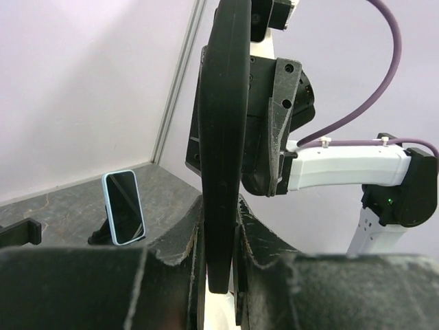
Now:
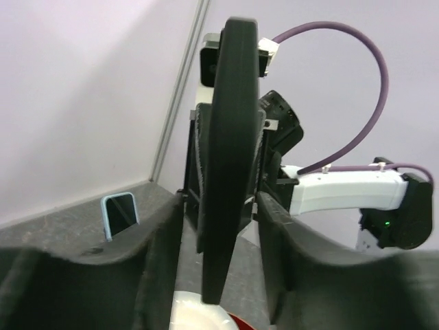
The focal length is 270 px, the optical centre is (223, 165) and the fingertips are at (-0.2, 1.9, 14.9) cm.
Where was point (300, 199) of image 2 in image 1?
[299, 173]
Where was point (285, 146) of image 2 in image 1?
[295, 122]
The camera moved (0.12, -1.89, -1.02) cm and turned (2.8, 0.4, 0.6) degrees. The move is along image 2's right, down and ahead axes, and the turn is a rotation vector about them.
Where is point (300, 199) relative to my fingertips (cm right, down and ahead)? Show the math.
In image 1: (299, 173)
Lens distortion: small
With the camera's turn undone = (299, 173) rotated by (-2.8, -0.4, -0.6) degrees = (297, 185)
Parallax in y = 185 - 199 = -14 px
Pixels from centre = 185 - 165 = 20 px
Depth = (focal length × move down - pixels from centre × move ahead) / parallax = (270 × (-1.89) - 20 × (-1.02)) / (-14) = (-510.3 - (-20.4)) / (-14) = -489.9 / (-14) = 35.0 cm
Right of the camera ≈ 10.1 cm
Down from the camera ≈ 4.3 cm
From the fingertips = (right, down, depth) - fingertips = (10.1, 4.3, 35.0) - (-0.2, 1.9, 14.9) = (10.3, 2.4, 20.1) cm
Between the fingers? no
